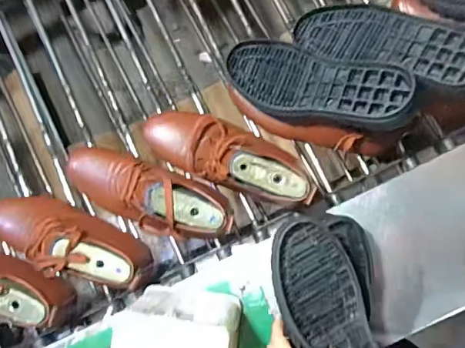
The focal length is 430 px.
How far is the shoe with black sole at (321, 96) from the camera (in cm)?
63.1
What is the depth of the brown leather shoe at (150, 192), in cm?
63.7
